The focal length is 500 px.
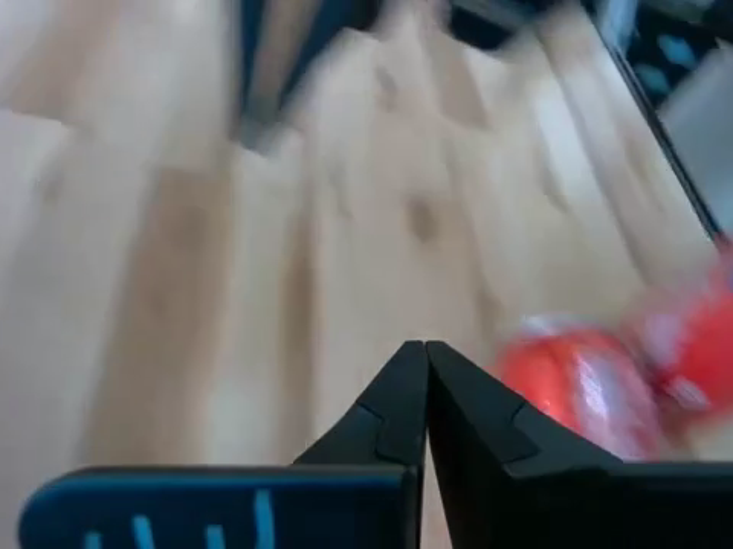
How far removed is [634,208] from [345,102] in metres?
0.232

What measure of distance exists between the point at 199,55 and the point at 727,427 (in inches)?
15.43

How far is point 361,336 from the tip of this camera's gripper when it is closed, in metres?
0.132

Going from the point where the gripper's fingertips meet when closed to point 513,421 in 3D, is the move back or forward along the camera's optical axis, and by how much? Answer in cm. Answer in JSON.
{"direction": "back", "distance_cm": 4.1}

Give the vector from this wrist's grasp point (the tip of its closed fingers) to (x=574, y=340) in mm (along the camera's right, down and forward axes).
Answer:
(71, 7, 89)

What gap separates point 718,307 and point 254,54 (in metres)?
0.192

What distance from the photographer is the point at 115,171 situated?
0.822 feet

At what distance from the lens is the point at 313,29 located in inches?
6.33

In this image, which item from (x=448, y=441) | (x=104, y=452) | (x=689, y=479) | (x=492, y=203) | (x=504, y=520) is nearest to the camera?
(x=689, y=479)

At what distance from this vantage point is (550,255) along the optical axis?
313 millimetres

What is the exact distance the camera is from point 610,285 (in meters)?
0.314

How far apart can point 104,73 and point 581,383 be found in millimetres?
295

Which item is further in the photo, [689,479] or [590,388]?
[590,388]

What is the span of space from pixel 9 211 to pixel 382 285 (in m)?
0.174

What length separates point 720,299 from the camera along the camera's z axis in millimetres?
184

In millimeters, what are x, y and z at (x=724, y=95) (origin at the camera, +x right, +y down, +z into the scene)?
(474, -238, 636)

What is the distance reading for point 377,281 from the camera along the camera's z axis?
0.261 m

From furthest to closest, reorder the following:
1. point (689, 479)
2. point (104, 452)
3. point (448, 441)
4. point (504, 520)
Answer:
point (104, 452) → point (448, 441) → point (504, 520) → point (689, 479)

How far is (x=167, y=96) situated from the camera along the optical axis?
0.290 metres

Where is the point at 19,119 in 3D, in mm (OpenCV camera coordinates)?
(-173, -77, 250)

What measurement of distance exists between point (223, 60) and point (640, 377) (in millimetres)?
304

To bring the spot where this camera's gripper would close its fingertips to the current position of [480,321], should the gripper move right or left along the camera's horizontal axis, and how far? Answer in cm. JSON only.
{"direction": "right", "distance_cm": 4.8}

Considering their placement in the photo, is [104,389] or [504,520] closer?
[504,520]

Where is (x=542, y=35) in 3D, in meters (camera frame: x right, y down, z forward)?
(0.179, -0.243, 0.497)

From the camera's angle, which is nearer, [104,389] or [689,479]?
[689,479]

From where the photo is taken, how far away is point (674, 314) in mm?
203

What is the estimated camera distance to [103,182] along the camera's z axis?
24.4 cm
